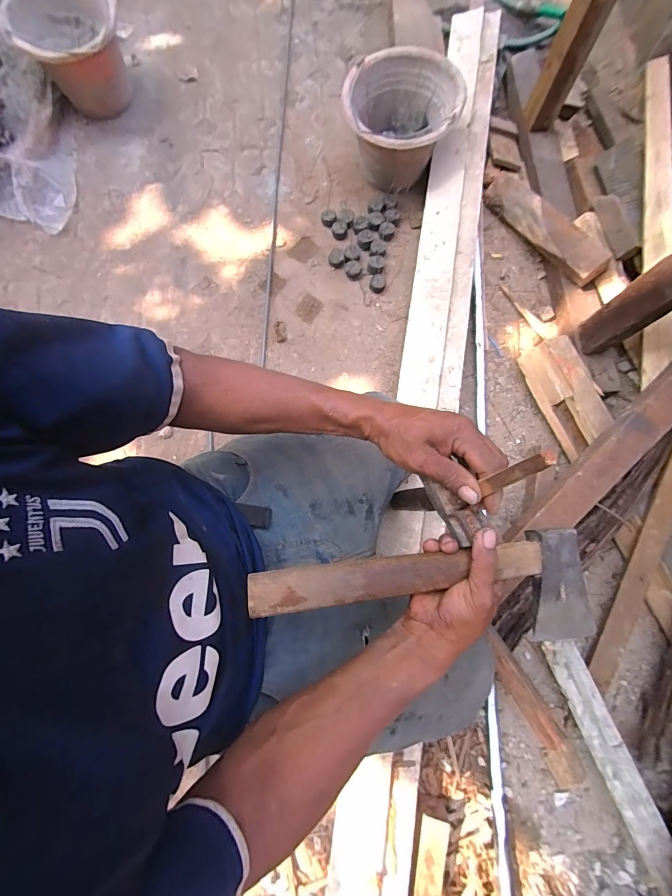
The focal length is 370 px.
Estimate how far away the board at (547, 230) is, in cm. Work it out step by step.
Endpoints: (491, 181), (600, 274)
Physical size ≈ 31.3 cm
Size in pixels = √((600 − 491)² + (274 − 181)²) = 143 px
Depth = focal length × physical size / size in pixels = 370 × 31.3 / 143 = 81.0 cm
